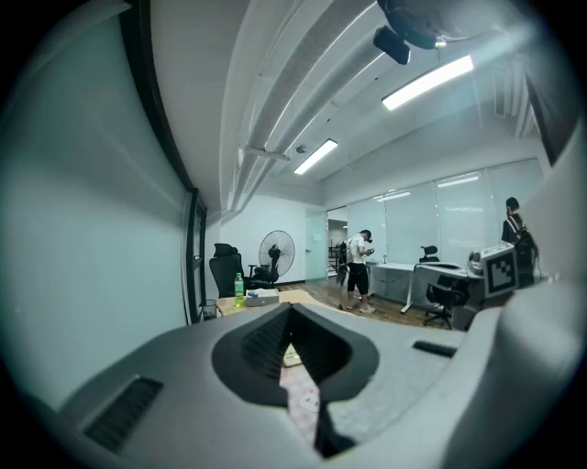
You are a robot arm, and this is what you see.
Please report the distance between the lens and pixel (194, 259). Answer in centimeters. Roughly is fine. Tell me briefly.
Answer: The range from the camera to pixel (194, 259) is 159 centimeters.
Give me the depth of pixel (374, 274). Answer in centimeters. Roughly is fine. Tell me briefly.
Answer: Relative to the camera, pixel (374, 274) sits at a depth of 263 centimeters.
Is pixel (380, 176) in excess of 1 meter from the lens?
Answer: Yes
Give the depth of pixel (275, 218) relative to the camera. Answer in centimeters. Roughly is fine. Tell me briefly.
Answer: Seen from the camera, pixel (275, 218) lies at a depth of 351 centimeters.
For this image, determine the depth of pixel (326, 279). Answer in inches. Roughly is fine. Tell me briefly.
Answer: Seen from the camera, pixel (326, 279) lies at a depth of 158 inches.
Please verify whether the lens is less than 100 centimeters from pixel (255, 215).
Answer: No
